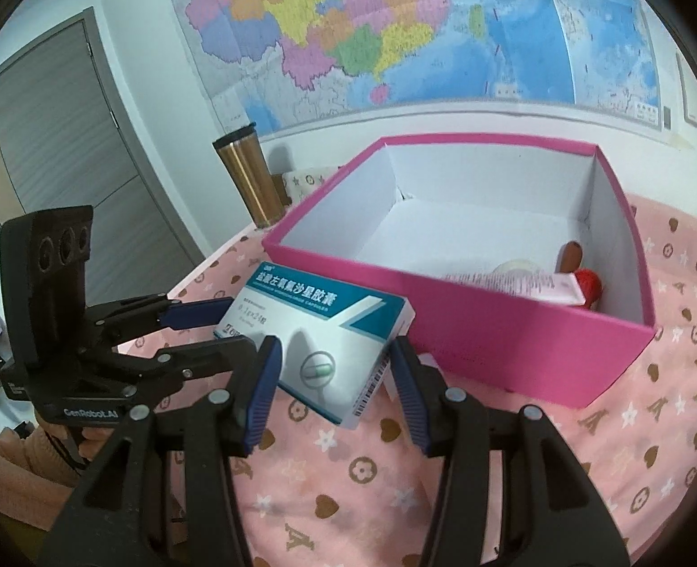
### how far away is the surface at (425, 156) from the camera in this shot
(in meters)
approximately 0.329 m

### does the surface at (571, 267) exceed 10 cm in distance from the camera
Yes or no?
yes

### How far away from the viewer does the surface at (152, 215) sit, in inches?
approximately 43.9 in

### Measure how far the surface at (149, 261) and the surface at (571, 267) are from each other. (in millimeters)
approximately 1563 mm

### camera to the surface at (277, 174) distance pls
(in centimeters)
approximately 57.8 cm

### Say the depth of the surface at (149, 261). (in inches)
approximately 45.3 in

